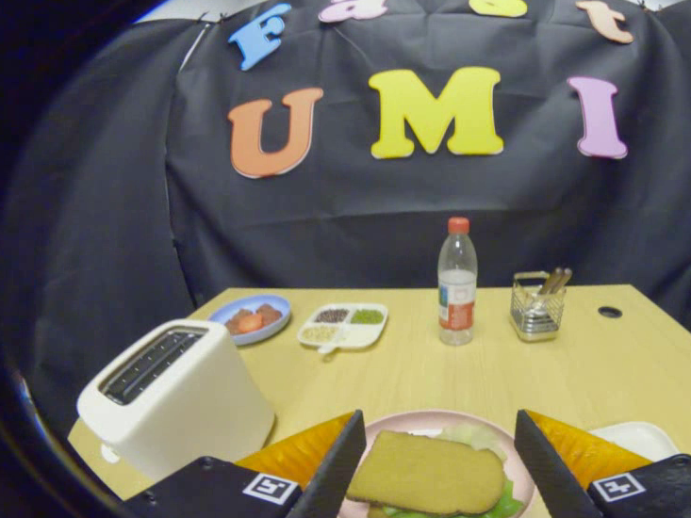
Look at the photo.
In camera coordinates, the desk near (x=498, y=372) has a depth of 38 centimeters.
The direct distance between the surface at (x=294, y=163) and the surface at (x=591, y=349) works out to 90 centimeters.
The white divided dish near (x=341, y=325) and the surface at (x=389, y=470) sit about 39 centimeters from each other.
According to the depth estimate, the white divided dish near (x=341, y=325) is 58 centimeters from the camera.
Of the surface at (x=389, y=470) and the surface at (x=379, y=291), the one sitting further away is the surface at (x=379, y=291).
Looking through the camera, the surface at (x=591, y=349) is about 36 centimeters away.
